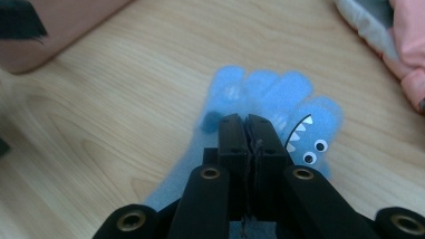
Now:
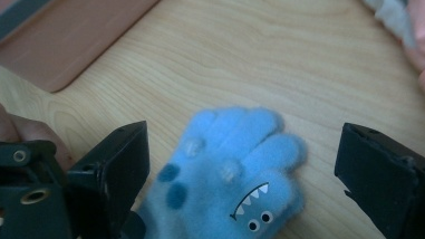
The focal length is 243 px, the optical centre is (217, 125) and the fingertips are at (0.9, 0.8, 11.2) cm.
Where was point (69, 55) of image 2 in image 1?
[49, 33]
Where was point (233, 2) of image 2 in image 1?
[230, 5]
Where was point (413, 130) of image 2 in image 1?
[397, 119]
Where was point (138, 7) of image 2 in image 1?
out of view
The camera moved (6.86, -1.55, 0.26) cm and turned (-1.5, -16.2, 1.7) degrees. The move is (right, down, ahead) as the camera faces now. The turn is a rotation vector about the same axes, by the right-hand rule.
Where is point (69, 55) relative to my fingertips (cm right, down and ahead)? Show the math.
Match in image 1: (49, 33)
Lens distortion: small
With the camera's turn undone = (49, 33) rotated by (1.5, 16.2, -1.7) degrees = (133, 42)
Parallax in x = 133 - 69 = 64 px
Pixels from centre = 133 - 217 = -84 px
Depth = (focal length * move right - pixels from centre * move ahead) / parallax = (243 * 6.86 - (-84) * 0.26) / 64 = (1666.98 - (-21.84)) / 64 = 1688.82 / 64 = 26.4 cm
Right of the camera ~ -16.2 cm
Down from the camera ~ -7.7 cm
From the fingertips = (right, down, depth) - fingertips = (-16.2, -7.7, 26.4) - (0.9, 0.8, 11.2) = (-17.1, -8.5, 15.2) cm
Would closing now pinch that exact spot? no
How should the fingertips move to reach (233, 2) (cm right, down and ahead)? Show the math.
Match in image 1: (230, 5)
Lens distortion: small
With the camera's turn undone = (230, 5) rotated by (1.5, 16.2, -1.7) degrees = (299, -11)
Parallax in x = 299 - 233 = 66 px
Pixels from centre = 299 - 217 = 82 px
Depth = (focal length * move right - pixels from centre * move ahead) / parallax = (243 * 6.86 - 82 * 0.26) / 66 = (1666.98 - 21.32) / 66 = 1645.66 / 66 = 24.9 cm
Right of the camera = (x - centre x) * depth / focal length = (233 - 217) * 24.9 / 243 = 1.6 cm
Down from the camera = (y - centre y) * depth / focal length = (2 - 125) * 24.9 / 243 = -12.6 cm
From the fingertips = (right, down, depth) - fingertips = (1.6, -12.6, 24.9) - (0.9, 0.8, 11.2) = (0.7, -13.4, 13.7) cm
Would closing now pinch that exact spot? no
